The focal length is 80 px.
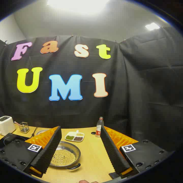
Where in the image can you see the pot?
[65, 155]

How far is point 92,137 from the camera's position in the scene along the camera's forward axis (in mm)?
620

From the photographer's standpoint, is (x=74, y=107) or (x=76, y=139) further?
(x=74, y=107)

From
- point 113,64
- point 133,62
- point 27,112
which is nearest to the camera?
point 27,112

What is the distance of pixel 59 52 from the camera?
80.5 cm

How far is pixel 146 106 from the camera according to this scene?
0.666 meters

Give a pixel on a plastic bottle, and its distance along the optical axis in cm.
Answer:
(99, 127), 62.9 cm

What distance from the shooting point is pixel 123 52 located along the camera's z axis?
37.42 inches

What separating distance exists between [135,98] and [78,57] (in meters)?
0.821

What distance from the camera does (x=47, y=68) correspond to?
0.765m

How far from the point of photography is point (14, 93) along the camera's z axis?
2.043 feet

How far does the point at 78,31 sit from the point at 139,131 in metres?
1.658

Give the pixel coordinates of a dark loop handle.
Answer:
(73, 167)

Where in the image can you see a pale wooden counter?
(94, 157)

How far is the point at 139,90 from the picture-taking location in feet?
2.515

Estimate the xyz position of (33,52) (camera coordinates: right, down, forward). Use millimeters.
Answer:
(-692, -565, 714)

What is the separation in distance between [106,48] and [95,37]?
0.271 metres

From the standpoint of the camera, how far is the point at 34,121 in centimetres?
69.2

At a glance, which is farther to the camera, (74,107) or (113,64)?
(113,64)

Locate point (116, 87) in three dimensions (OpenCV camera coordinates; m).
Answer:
(0.306, -0.054, 0.950)

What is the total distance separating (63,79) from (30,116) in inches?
23.85

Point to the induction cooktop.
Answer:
[6,141]
